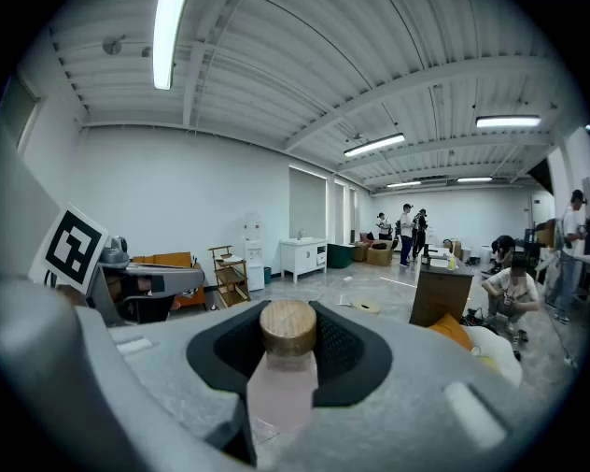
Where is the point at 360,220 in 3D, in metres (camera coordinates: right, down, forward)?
(2.505, -0.597, 5.088)

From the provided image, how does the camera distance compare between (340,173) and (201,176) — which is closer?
(201,176)

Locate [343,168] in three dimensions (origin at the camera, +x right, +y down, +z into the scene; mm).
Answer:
(1354, -1878, 3626)

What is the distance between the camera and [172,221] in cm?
169.3

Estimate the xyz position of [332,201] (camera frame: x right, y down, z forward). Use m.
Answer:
(1.116, -1.016, 4.023)

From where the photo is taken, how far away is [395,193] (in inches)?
184.09

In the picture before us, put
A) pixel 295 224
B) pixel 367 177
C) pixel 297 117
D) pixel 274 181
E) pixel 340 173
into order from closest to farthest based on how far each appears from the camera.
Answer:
1. pixel 297 117
2. pixel 274 181
3. pixel 295 224
4. pixel 340 173
5. pixel 367 177

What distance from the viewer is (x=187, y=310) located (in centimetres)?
144.5

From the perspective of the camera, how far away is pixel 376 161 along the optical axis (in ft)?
9.460

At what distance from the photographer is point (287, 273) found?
3148 mm

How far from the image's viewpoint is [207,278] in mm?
2056

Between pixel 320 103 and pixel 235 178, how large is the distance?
5.959 ft

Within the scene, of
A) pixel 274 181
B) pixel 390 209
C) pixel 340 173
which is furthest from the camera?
pixel 390 209

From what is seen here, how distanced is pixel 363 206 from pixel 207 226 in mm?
5272

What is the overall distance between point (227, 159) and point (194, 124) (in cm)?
79.7

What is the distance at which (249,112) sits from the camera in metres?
1.692

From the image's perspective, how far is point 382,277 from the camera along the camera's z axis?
2.739 metres

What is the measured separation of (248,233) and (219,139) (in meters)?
1.762

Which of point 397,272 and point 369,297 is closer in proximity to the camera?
point 369,297

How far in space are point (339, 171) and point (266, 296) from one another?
11.961 feet

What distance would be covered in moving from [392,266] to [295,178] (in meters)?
3.479

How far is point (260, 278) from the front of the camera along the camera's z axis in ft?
7.488

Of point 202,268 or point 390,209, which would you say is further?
point 390,209
